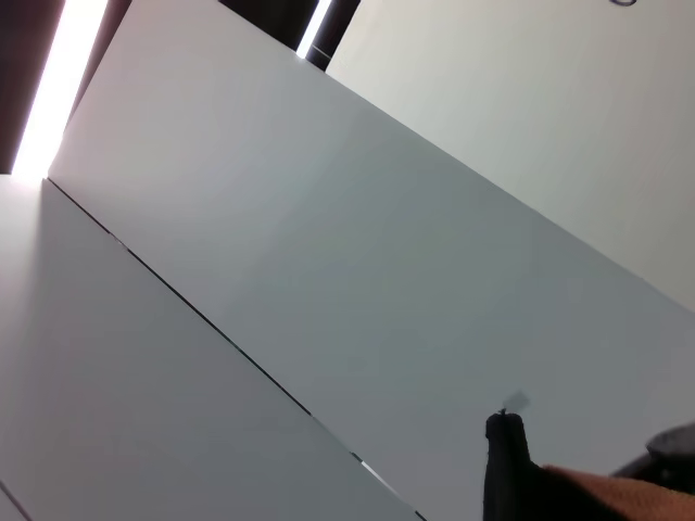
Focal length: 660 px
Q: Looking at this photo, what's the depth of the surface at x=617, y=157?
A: 1.350m
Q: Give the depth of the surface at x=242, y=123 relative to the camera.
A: 0.871m
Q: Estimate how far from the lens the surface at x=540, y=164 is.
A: 1.428m
